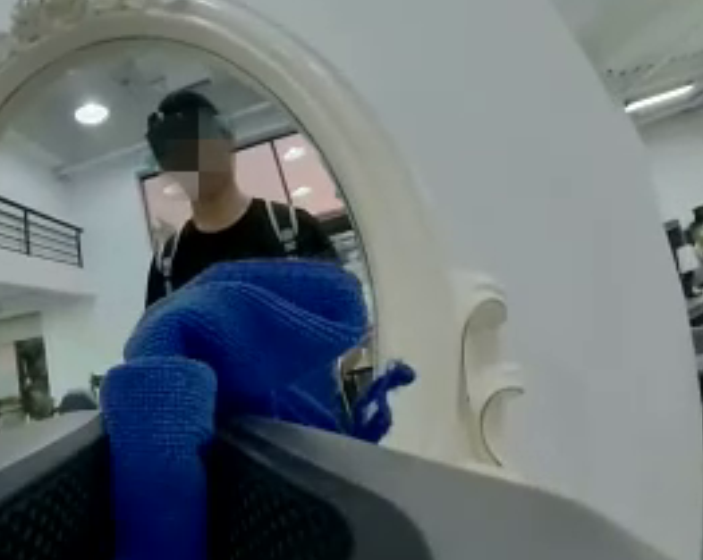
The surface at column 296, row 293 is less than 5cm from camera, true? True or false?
False
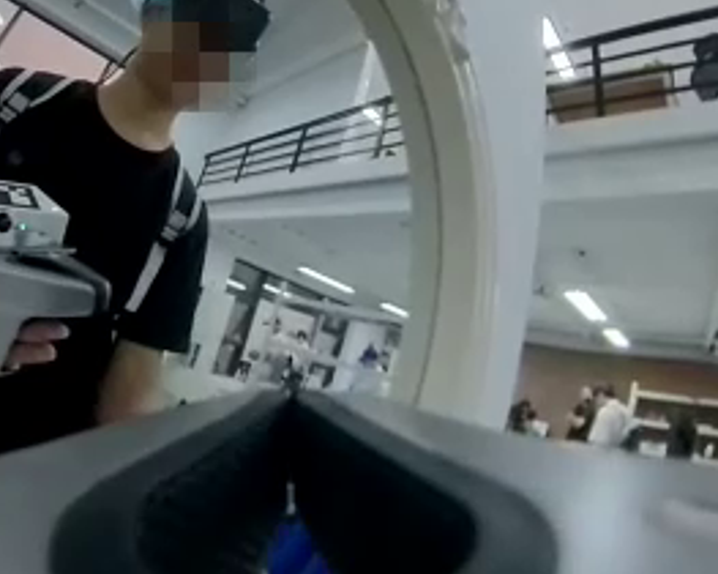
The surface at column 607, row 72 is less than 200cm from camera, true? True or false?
False
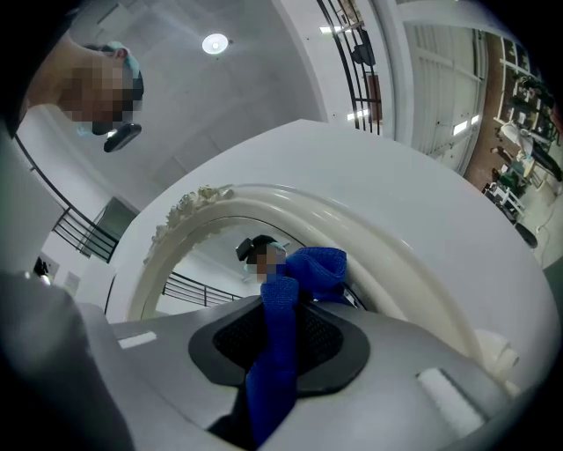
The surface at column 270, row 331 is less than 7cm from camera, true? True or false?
False
